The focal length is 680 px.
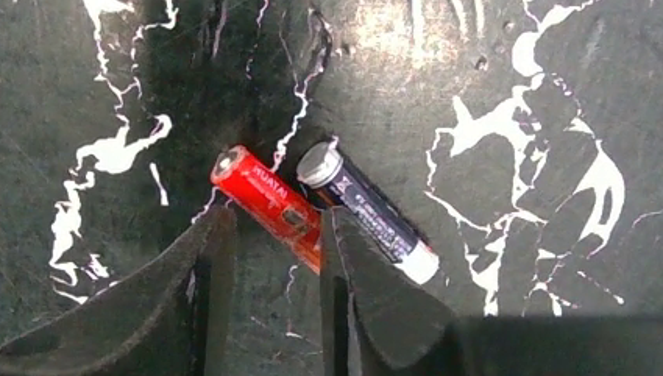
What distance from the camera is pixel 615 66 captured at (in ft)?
0.494

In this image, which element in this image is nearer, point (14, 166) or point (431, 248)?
point (14, 166)

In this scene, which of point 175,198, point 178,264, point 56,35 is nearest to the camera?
point 178,264

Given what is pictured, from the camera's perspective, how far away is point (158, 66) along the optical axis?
5.45 inches

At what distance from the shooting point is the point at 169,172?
0.152 metres

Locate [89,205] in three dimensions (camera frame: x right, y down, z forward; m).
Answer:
(-0.056, 0.004, 0.154)

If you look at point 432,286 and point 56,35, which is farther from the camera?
point 432,286

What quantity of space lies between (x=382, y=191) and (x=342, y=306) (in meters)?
0.071

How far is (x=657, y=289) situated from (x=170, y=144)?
13.5cm

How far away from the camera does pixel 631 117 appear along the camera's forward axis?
15.8 centimetres

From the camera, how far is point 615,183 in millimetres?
167

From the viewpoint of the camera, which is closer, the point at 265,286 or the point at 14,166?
the point at 14,166

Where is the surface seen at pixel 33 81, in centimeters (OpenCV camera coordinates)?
(-6.2, -2.2, 13.7)

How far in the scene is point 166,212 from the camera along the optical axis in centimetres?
15.7

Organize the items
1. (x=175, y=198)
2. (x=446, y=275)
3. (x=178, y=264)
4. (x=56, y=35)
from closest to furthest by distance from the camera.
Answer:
(x=178, y=264) → (x=56, y=35) → (x=175, y=198) → (x=446, y=275)

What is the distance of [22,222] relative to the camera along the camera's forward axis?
0.154 meters

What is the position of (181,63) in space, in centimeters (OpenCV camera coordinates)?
(-3.1, -2.6, 13.9)

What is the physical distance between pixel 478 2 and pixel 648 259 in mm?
88

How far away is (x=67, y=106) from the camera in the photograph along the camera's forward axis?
141 millimetres

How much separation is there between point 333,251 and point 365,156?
45 mm

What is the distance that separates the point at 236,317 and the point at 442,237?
0.056 metres

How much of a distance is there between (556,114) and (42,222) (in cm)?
12.1

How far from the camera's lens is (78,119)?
0.143m
